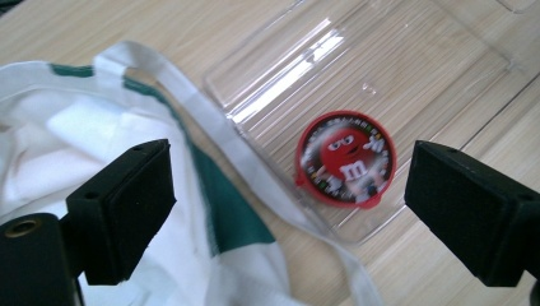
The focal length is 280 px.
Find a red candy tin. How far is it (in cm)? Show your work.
Location: (344, 158)
Endpoints: (298, 143), (392, 175)
Span in the image = sqrt((392 - 298)^2 + (175 - 143)^2) = 99 px
Real span: about 6.5 cm
Depth = focal length * real span / span in the image = 280 * 6.5 / 99 = 18.4 cm
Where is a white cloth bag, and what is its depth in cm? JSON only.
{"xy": [57, 134], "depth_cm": 23.5}
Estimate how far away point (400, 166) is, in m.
0.257
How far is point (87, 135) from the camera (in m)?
0.231
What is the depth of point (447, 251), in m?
0.239
